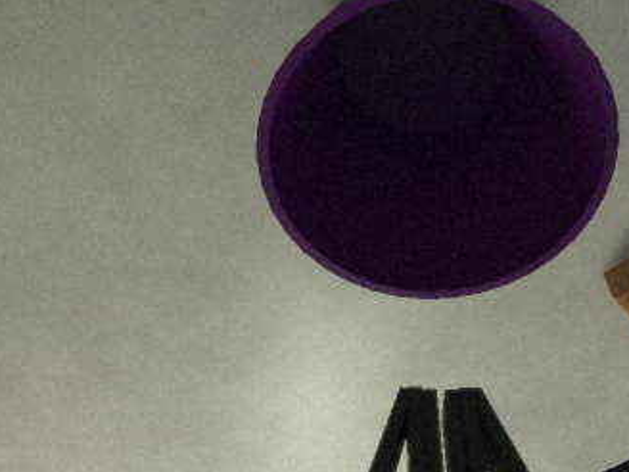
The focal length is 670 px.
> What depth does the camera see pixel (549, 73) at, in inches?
7.4 inches.
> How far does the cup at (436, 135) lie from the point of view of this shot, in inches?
9.5 inches.
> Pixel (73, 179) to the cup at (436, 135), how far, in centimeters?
14.1 centimeters.
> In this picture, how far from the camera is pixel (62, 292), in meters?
0.309 meters.
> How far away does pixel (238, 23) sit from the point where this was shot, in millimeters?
230 millimeters.
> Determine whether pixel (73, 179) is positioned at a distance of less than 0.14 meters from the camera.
No.
